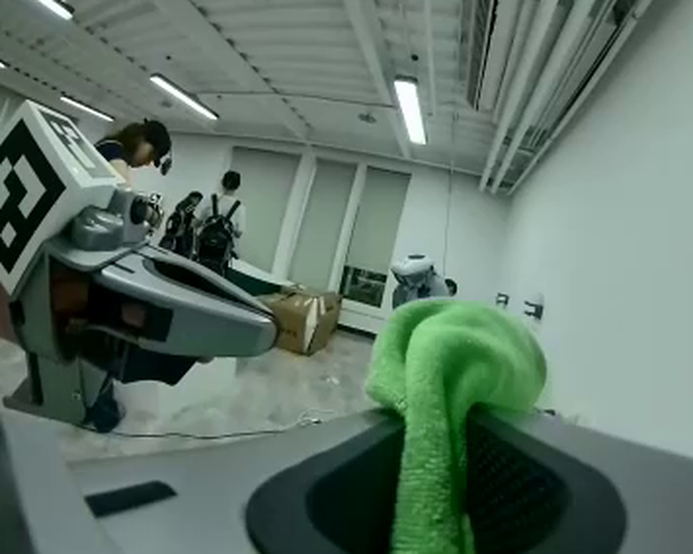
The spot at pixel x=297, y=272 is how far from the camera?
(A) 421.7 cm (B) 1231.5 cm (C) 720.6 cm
(A) 421.7 cm
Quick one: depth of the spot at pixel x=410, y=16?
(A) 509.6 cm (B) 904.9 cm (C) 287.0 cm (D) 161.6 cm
(D) 161.6 cm
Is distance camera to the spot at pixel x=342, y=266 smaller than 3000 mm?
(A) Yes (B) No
(B) No
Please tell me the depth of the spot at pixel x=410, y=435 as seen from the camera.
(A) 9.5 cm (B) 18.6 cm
(A) 9.5 cm
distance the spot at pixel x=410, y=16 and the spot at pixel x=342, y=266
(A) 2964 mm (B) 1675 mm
(A) 2964 mm
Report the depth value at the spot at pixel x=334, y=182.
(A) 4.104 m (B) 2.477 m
(A) 4.104 m
